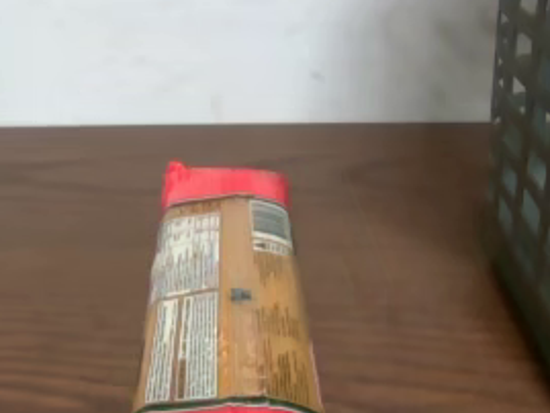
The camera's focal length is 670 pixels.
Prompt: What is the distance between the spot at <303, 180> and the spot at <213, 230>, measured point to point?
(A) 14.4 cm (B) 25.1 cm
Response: (A) 14.4 cm

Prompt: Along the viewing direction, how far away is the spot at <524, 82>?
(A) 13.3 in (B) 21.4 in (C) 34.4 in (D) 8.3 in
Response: (A) 13.3 in

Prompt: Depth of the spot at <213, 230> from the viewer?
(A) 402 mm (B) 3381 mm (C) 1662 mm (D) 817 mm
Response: (A) 402 mm

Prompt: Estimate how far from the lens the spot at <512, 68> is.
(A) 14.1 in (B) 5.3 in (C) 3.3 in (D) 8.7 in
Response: (A) 14.1 in

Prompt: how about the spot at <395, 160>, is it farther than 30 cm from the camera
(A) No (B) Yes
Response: (B) Yes

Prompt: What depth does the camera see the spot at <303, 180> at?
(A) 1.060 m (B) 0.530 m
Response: (B) 0.530 m

